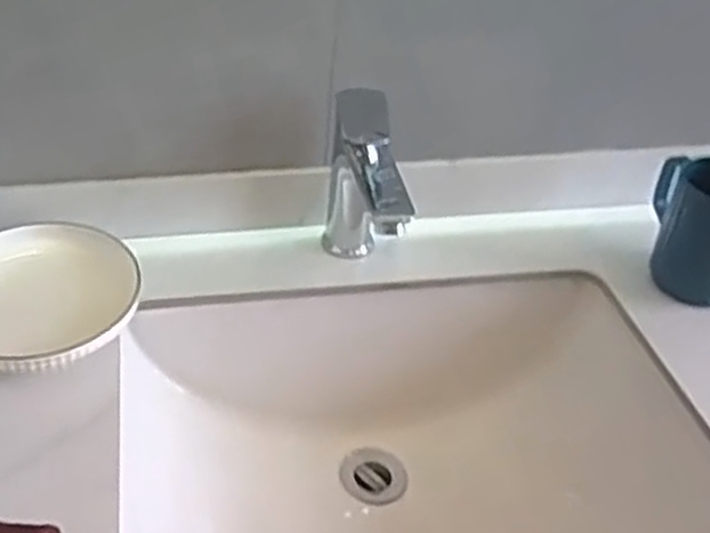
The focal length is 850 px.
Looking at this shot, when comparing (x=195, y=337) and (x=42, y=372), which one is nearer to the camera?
(x=42, y=372)

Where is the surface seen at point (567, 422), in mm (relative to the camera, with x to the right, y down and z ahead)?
(182, 134, 780)

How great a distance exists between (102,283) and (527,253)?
404 millimetres

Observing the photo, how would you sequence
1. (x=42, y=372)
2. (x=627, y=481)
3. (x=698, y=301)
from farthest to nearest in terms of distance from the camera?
(x=698, y=301) → (x=627, y=481) → (x=42, y=372)

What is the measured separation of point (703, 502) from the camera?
678mm

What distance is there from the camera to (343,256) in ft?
2.714

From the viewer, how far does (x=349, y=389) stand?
2.793 feet

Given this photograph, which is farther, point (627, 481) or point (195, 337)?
point (195, 337)

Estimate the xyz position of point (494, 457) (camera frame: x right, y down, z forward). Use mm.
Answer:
(122, 169, 795)

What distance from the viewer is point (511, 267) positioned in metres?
0.841

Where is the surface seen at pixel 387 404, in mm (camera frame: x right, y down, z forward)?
(29, 133, 846)

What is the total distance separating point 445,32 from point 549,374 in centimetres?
68.8

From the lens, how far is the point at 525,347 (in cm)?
82.3

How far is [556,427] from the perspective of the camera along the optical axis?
783 mm

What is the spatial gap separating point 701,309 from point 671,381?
0.307ft

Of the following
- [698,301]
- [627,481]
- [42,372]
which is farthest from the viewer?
[698,301]

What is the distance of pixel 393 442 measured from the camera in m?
0.830

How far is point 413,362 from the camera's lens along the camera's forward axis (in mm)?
847

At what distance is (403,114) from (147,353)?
713mm

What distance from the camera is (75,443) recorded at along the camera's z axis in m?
0.615

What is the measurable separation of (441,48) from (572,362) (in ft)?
2.249

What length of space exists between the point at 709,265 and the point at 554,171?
0.700 feet

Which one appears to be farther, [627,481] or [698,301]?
[698,301]
